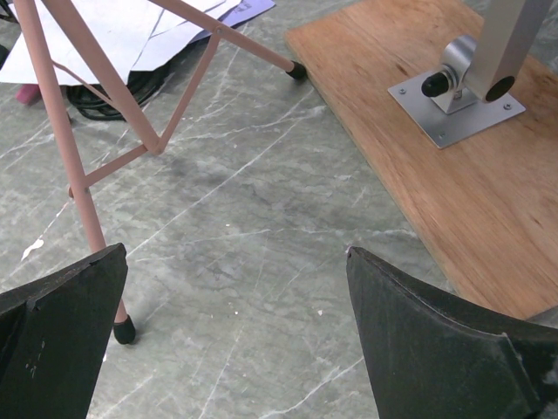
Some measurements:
Taking max over x of the image's centre point and the pink leg located at (32,30), which would be picked, the object or the centre?
=> the centre
Hit the wooden board located at (501,196) from its right side, as seen in the image: would it move toward the picture's middle?
=> yes
If the goal is to get the wooden board located at (501,196) farther from the photo's vertical midline, should I tap its left or right side?
=> left
